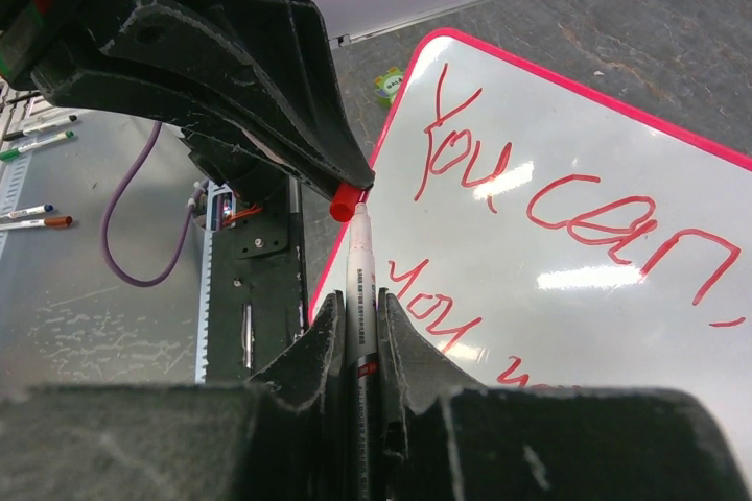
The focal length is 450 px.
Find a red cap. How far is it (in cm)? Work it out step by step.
Position in the image: (348, 193)
Edge pixels: (337, 220), (351, 185)
Size in the image = sqrt((351 - 337)^2 + (220 - 185)^2) = 38 px
Physical size ≈ 1.7 cm
Depth = focal length * physical size / size in the image = 450 * 1.7 / 38 = 20.1 cm
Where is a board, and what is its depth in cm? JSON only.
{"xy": [594, 245], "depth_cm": 27.9}
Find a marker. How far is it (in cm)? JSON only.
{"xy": [10, 153], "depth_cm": 75.5}
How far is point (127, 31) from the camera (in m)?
0.12
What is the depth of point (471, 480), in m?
0.03
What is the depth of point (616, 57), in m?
0.54
